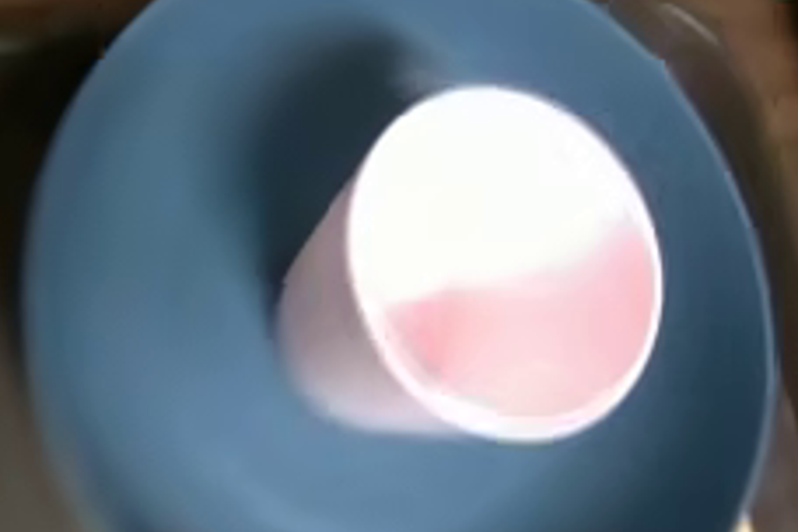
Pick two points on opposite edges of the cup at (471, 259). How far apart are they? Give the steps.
Physical size ≈ 7.6 cm
Edge pixels: (461, 433), (482, 87)
Size in the image = √((482 - 461)² + (433 - 87)²) = 347 px
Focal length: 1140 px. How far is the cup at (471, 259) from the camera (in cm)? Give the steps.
Depth = focal length · physical size / size in the image = 1140 · 7.6 / 347 = 25.0 cm
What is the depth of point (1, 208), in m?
0.296
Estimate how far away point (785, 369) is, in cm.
37.3
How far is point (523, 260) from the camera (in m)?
0.248
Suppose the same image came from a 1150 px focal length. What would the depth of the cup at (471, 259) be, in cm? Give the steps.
Depth = focal length · physical size / size in the image = 1150 · 7.6 / 347 = 25.2 cm
